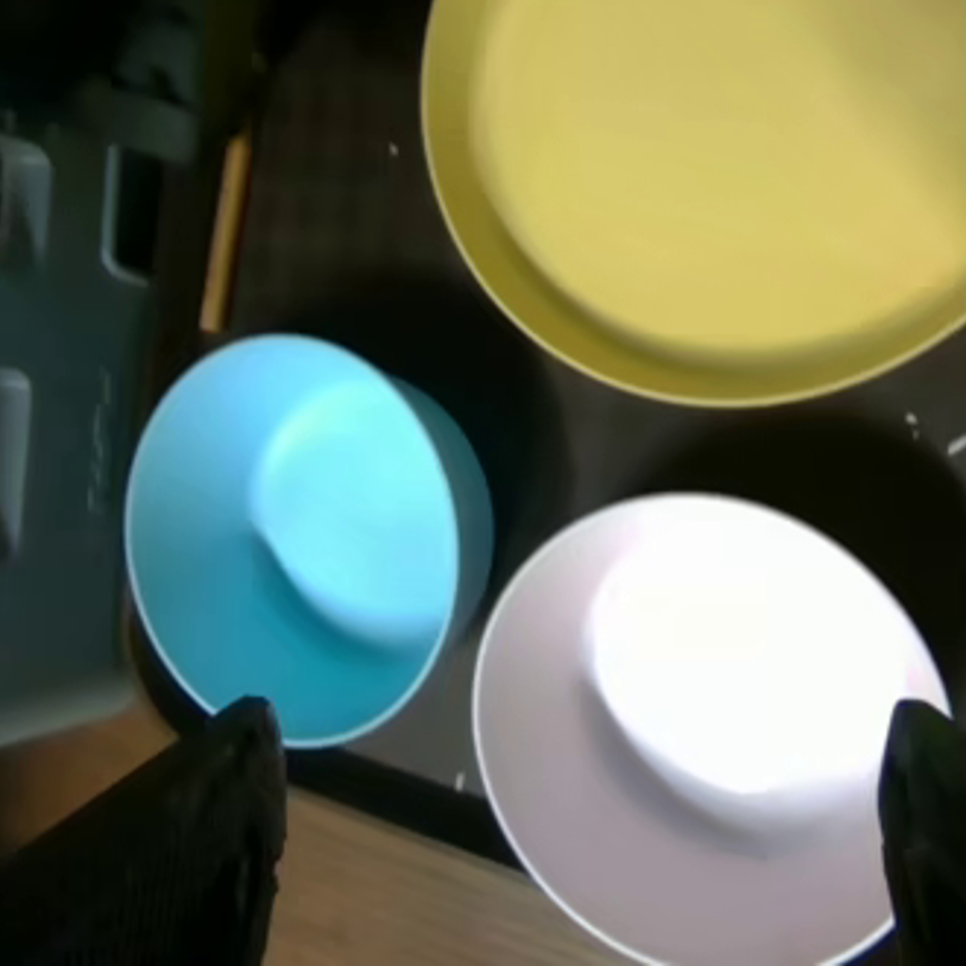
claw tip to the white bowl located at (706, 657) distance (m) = 0.184
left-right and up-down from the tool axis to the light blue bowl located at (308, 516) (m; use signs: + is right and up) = -0.092, -0.091
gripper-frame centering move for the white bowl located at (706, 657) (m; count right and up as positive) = 0.038, -0.100
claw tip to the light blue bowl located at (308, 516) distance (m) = 0.249
